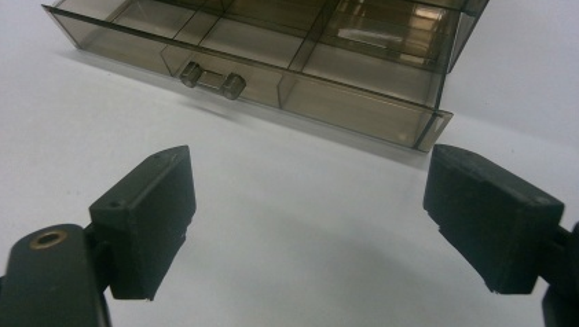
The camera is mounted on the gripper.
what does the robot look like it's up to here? probably opening or closing a drawer
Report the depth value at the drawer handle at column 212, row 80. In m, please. 0.155
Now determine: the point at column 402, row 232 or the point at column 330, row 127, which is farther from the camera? point at column 330, row 127
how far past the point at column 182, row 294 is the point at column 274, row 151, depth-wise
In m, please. 0.034
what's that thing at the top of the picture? it's a see-through smoky plastic drawer with dividers and a little handle on the front.
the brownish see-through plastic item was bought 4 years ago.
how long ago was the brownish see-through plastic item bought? 4 years ago
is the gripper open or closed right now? it's open, with the two dark fingers wide apart.
